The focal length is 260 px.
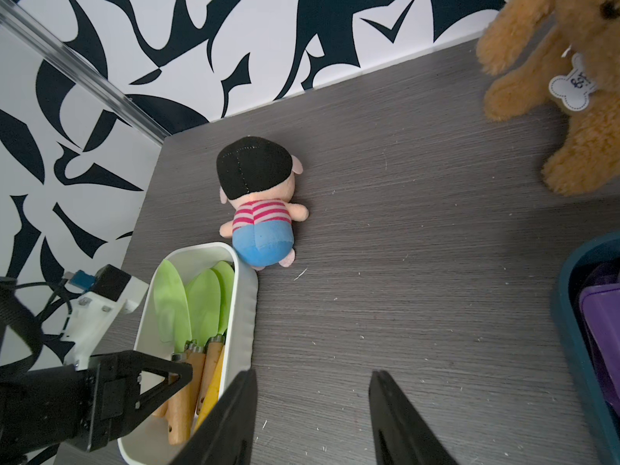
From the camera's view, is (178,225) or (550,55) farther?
(178,225)

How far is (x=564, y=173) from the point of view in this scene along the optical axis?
0.249 m

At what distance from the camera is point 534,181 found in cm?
27.8

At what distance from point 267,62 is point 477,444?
596 millimetres

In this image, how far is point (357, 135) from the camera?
41.9 centimetres

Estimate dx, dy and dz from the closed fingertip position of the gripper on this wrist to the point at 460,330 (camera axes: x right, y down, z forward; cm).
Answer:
(15.0, 4.2, 16.6)

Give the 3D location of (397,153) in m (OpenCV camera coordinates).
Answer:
(0.125, -0.105, 0.370)

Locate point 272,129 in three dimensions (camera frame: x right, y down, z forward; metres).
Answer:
(-0.076, -0.192, 0.527)

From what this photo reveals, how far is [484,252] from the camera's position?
0.275 m

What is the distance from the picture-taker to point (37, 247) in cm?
50.3

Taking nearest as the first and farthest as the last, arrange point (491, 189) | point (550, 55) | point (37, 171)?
point (550, 55)
point (491, 189)
point (37, 171)

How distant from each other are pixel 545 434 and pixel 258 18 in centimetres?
60.8

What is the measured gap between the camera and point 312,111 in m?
0.494

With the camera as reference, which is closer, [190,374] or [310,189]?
[190,374]

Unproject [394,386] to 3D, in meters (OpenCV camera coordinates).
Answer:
(0.026, 0.044, 0.079)

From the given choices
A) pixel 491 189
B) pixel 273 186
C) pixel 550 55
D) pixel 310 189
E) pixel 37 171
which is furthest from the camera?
pixel 37 171

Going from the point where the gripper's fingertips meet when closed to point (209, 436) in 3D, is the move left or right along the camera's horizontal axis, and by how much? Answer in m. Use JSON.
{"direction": "left", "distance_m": 0.029}

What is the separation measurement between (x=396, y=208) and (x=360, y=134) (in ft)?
0.470

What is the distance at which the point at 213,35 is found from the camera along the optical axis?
1.558 feet

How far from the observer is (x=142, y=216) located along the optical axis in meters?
0.625

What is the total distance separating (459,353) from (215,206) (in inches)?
17.85

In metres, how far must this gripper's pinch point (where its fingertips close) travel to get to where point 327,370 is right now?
0.234

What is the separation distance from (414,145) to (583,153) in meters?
0.173

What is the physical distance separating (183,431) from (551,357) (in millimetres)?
394

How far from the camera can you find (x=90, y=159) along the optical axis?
1.932 ft

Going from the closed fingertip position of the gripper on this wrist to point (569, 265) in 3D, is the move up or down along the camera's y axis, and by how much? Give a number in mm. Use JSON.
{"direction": "up", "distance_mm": 28}

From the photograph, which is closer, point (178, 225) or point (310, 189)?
point (310, 189)
